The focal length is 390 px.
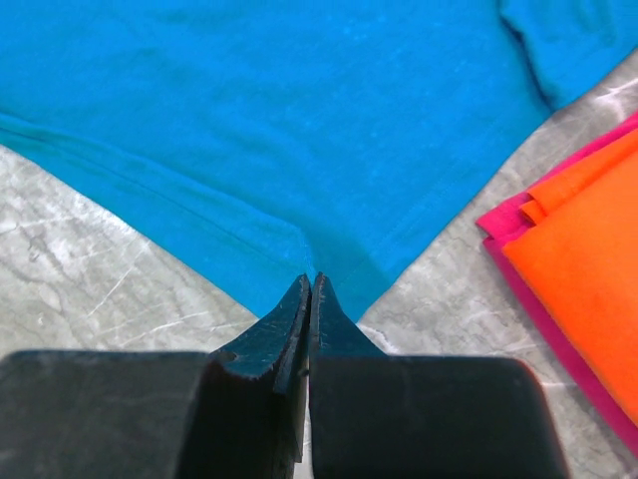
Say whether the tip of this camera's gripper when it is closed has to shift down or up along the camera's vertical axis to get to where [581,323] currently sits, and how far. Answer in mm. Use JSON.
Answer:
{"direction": "down", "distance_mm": 22}

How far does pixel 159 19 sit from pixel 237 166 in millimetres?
85

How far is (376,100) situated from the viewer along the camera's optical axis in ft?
0.695

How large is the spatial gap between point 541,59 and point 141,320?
25.3 cm

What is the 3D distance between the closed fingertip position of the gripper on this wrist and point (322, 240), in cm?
6.4

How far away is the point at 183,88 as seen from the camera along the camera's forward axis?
203mm

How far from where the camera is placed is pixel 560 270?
18.3 cm

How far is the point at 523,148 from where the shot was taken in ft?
0.727

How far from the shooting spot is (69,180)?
20.1 cm

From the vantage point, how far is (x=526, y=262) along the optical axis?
187 millimetres

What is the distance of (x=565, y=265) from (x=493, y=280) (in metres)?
0.045

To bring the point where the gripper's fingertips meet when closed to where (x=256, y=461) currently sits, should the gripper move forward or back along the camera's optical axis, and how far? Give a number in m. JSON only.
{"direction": "back", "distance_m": 0.094}

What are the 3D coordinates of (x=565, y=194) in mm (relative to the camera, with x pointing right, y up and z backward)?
(118, 21, -192)

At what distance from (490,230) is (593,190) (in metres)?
0.050

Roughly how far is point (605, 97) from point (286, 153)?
18.7cm

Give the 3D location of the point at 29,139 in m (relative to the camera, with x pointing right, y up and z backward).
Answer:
(-0.152, 0.050, -0.198)

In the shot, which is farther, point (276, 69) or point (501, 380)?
point (276, 69)

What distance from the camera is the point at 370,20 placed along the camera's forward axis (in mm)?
210

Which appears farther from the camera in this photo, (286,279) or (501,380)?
(286,279)

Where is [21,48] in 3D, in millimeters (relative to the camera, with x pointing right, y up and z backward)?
(-155, 96, -197)

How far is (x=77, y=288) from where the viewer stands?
0.673 ft

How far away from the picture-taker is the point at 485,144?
0.710 ft

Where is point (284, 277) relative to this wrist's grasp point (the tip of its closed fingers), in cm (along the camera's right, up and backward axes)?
(-1.6, -0.2, -4.9)

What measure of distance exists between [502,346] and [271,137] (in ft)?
0.577
